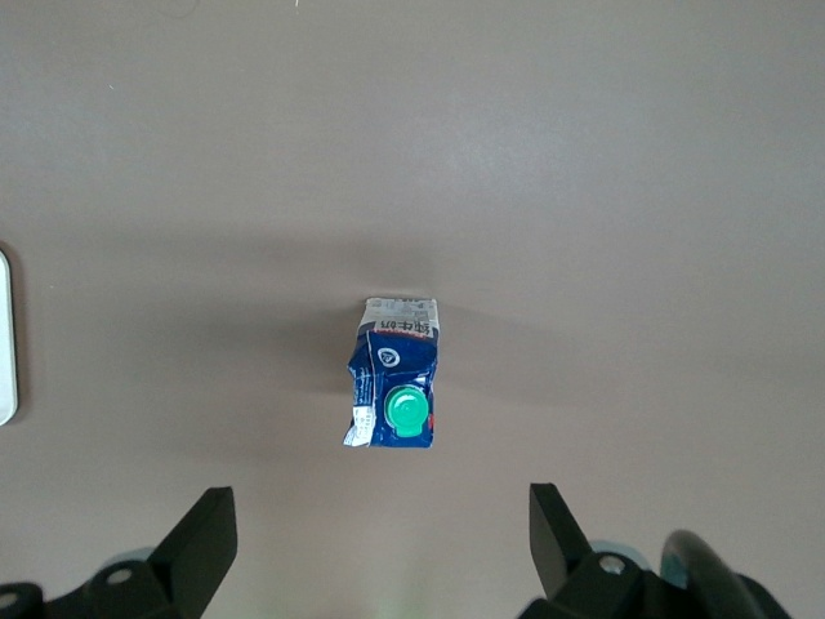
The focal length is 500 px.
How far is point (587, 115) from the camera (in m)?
0.502
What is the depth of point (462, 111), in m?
0.502
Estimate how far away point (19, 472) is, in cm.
59.6
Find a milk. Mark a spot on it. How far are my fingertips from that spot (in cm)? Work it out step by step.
Where the fingertips would meet: pixel (382, 493), depth ≈ 16.4 cm
Milk: pixel (395, 374), depth ≈ 36.2 cm
Ahead = object depth - fingertip depth = 36.2 - 16.4 = 19.8 cm
Right of the fingertips ≈ -0.4 cm
Down from the fingertips ≈ -1.4 cm
Straight-line distance = sqrt(ahead^2 + right^2 + down^2) = sqrt(19.8^2 + (-0.4)^2 + (-1.4)^2) = 19.9 cm
